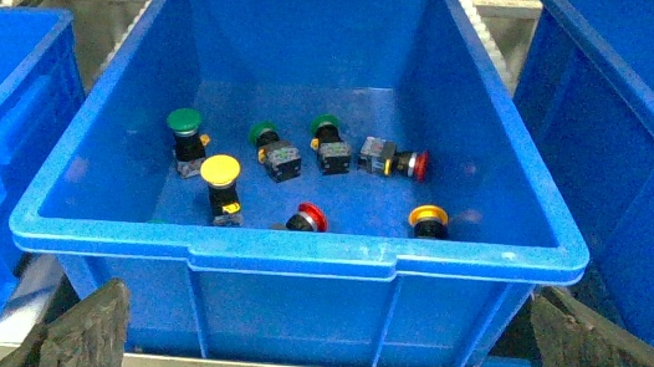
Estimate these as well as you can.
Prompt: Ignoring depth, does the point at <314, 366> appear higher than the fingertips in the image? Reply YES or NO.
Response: NO

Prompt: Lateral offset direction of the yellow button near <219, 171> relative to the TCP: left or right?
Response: left

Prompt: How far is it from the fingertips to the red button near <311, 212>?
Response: approx. 404 mm

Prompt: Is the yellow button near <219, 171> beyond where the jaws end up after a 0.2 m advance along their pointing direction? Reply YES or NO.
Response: YES

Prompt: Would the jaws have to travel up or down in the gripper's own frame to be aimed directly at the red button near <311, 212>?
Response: down

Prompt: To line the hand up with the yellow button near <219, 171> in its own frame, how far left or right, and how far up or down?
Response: 74 mm left, 170 mm down

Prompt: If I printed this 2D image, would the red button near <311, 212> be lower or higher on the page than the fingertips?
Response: higher

